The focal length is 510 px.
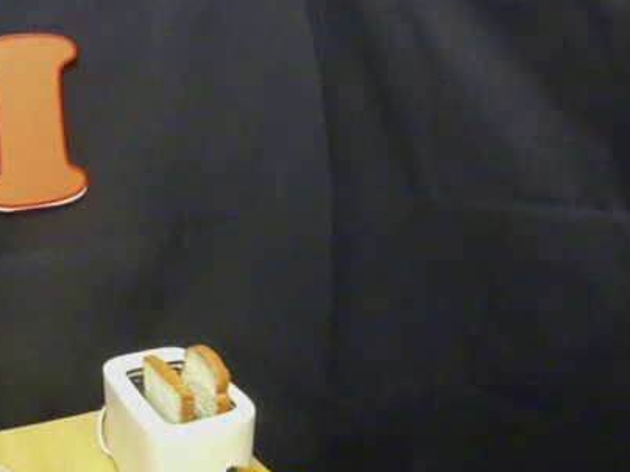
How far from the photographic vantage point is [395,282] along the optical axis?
869 millimetres

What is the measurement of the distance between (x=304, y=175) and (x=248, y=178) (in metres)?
0.122

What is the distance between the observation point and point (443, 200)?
0.791 meters

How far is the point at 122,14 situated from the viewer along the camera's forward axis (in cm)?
69.4

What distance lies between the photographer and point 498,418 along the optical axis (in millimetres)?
733

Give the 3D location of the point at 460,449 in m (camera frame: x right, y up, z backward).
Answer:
(0.288, -0.388, -0.776)

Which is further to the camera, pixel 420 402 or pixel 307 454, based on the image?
pixel 307 454

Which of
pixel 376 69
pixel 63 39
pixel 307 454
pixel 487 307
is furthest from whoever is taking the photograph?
pixel 307 454

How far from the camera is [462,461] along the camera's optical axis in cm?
77.1

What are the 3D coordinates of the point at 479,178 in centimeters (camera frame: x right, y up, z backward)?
(26.2, 9.7, -74.3)

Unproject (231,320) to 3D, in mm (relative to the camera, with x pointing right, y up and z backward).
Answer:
(-149, -174, -898)

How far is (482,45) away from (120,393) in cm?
74.0

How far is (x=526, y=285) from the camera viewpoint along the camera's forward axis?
0.706 m

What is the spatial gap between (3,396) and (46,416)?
0.293ft

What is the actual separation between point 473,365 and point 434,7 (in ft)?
2.054

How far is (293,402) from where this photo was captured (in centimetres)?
101.3

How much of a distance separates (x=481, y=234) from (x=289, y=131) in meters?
0.401

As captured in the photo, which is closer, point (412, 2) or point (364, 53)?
point (412, 2)

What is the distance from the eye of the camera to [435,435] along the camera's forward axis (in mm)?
813

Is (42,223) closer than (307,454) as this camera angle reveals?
Yes

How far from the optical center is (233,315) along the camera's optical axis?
89.8cm

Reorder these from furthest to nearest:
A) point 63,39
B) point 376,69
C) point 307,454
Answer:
point 307,454 > point 376,69 > point 63,39

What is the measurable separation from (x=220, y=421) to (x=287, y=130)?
0.621 m
